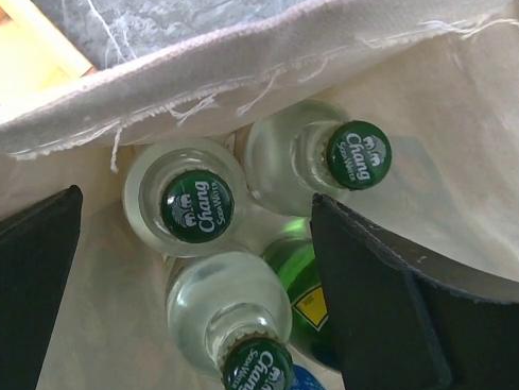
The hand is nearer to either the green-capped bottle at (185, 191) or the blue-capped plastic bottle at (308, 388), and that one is the green-capped bottle.
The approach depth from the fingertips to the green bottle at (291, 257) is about 3.8 cm.
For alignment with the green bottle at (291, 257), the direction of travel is right.
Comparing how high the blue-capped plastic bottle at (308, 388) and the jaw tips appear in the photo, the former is lower.
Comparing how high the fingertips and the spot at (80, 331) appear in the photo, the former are higher.
